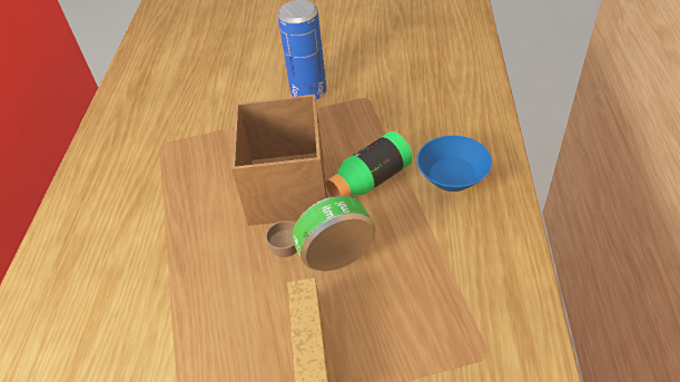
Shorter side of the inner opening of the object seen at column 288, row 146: 9 centimeters
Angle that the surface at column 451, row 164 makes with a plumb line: 90 degrees
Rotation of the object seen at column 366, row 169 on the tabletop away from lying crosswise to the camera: 39 degrees
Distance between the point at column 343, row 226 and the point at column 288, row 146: 20 centimeters
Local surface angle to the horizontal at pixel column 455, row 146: 57 degrees
